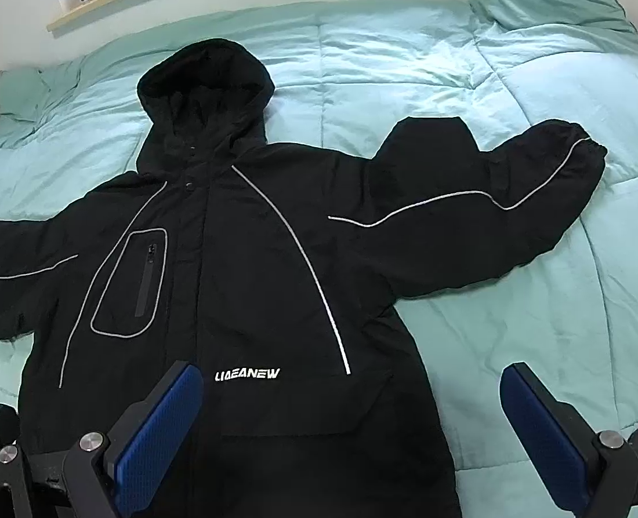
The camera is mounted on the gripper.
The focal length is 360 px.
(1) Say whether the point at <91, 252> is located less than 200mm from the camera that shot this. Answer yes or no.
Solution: no
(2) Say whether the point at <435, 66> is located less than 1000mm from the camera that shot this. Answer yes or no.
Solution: yes
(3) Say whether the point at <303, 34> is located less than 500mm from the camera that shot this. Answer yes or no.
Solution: no
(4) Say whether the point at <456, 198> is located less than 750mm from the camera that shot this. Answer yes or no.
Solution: yes
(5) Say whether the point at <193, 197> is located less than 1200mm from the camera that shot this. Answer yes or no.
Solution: yes
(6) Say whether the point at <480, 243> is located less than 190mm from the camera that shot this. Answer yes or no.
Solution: no
